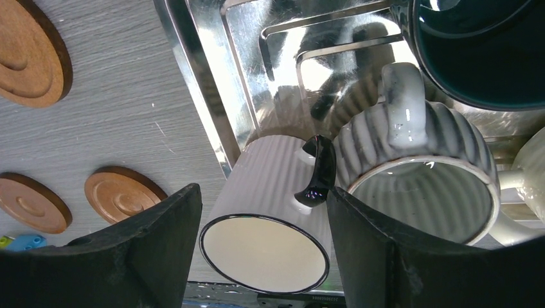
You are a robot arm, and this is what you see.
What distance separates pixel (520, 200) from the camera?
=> 22.6 cm
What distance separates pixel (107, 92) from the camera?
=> 25.1 cm
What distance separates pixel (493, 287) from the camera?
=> 4.4 cm
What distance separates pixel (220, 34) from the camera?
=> 19.9 cm
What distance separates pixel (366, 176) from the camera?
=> 14.9 cm
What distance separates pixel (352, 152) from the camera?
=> 16.5 cm
